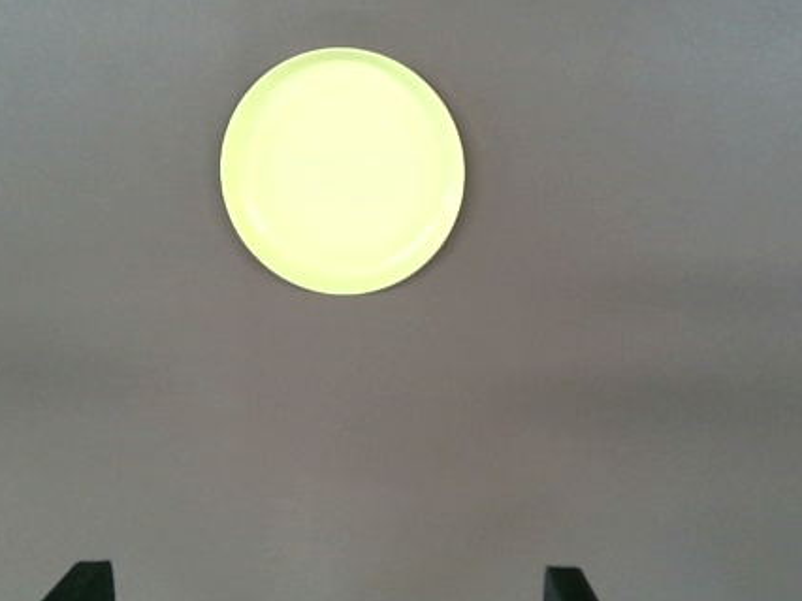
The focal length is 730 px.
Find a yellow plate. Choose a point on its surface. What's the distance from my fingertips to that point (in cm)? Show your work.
Where the fingertips would meet: pixel (337, 584), depth ~ 16.4 cm
Yellow plate: pixel (339, 147), depth ~ 56.1 cm
Ahead = object depth - fingertip depth = 56.1 - 16.4 = 39.7 cm
Right of the fingertips ~ -2.4 cm
Down from the fingertips ~ -19.2 cm
Distance = sqrt(ahead**2 + right**2 + down**2) = sqrt(39.7**2 + (-2.4)**2 + (-19.2)**2) = 44.2 cm
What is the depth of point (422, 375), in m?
0.62
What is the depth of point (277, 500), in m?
0.65
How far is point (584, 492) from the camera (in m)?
0.65
